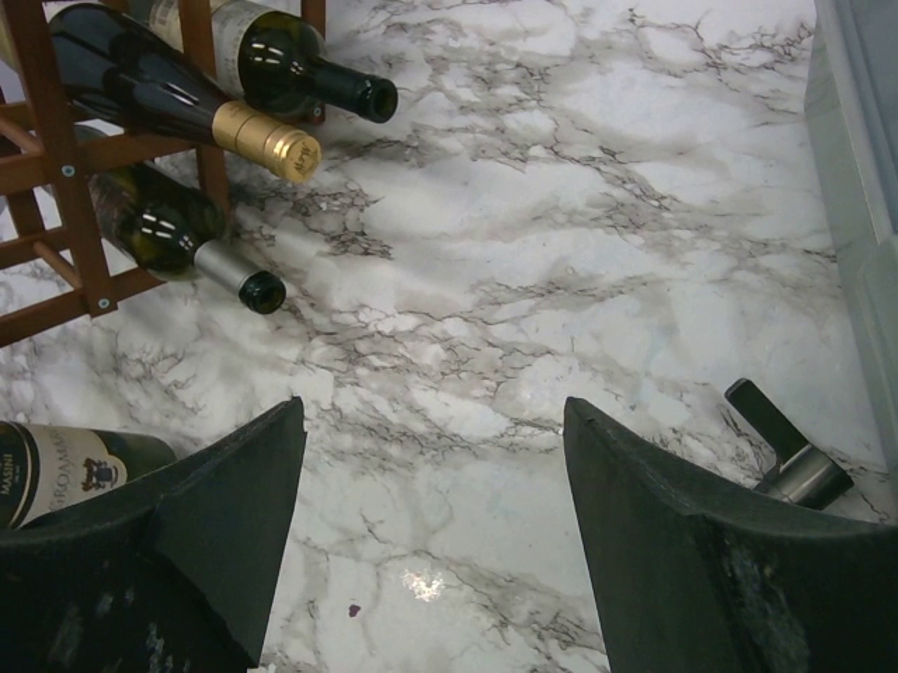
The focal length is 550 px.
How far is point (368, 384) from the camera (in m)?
0.41
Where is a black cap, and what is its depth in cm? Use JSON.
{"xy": [263, 293], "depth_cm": 36.3}
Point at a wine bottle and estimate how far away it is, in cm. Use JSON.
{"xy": [160, 220], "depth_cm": 39.4}
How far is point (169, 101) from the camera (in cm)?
33.8
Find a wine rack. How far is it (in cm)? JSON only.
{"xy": [48, 154], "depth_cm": 34.8}
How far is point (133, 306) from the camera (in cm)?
53.4
